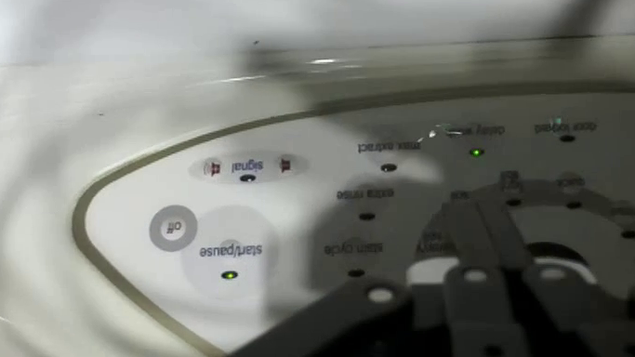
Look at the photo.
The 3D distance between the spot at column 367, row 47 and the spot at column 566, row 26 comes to 3.4 inches.
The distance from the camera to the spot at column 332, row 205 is 10.4 inches.
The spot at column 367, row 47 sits 11.5 inches from the camera.
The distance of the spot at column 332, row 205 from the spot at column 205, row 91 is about 2.9 inches.
